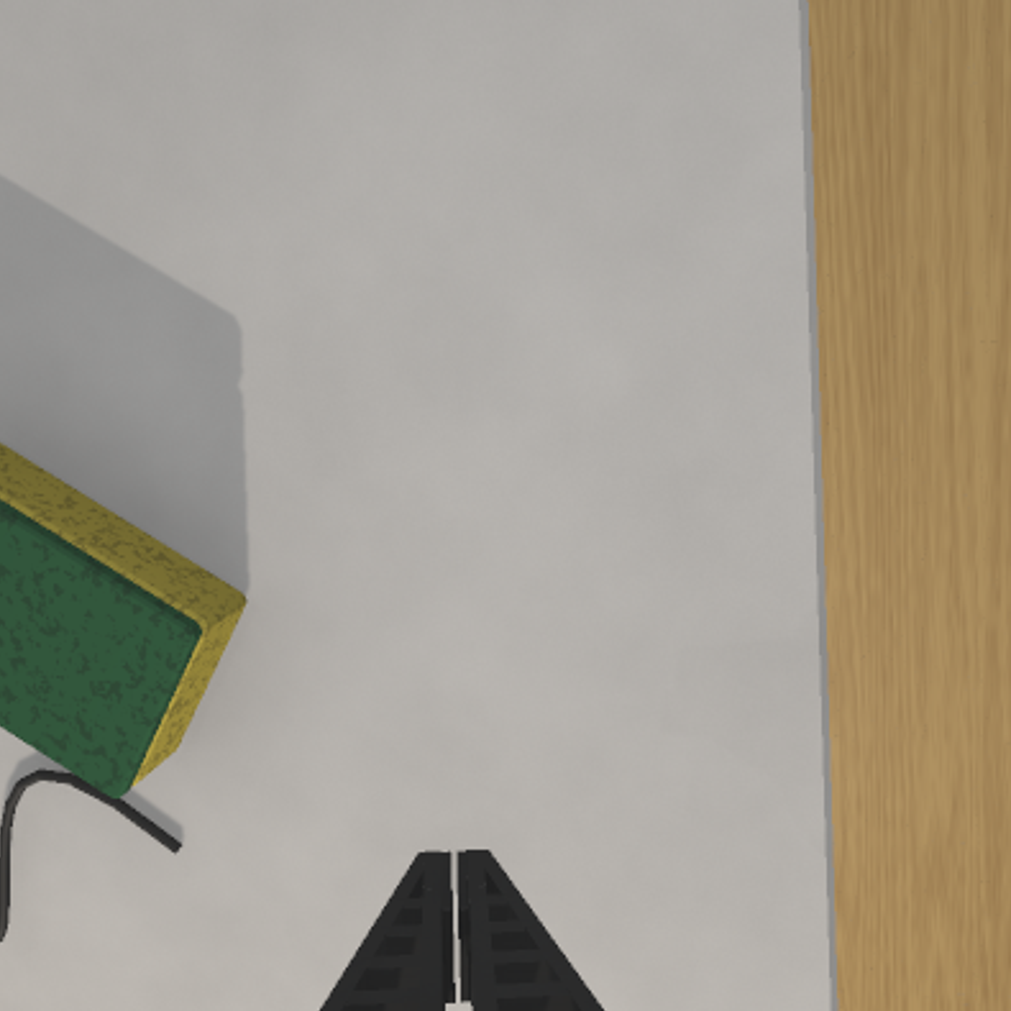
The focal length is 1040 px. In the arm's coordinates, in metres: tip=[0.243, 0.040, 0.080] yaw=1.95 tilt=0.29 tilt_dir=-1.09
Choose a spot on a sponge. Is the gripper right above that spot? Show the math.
Sponge: at (42, 610)
Where the gripper would land: (578, 636)
Error right in the picture ≈ -0.139 m
Error up in the picture ≈ 0.009 m
Picture right, in the arm's axes = (cos(yaw), sin(yaw)) = (cos(1.95), sin(1.95)) = (-0.370, 0.929)
Picture up, in the arm's axes = (-sin(yaw), cos(yaw)) = (-0.929, -0.370)
Move = error right * picture right + error up * picture up = -0.139 * (-0.370, 0.929) + 0.009 * (-0.929, -0.370) = (0.043, -0.132) m
New position = tip + move = (0.243, 0.040) + (0.043, -0.132) = (0.286, -0.092) m
Length of the move = sqrt(0.043^2 + (-0.132)^2) = 0.139 m
Lined up (within 0.02 m)? 0.139 >= 0.02, so no
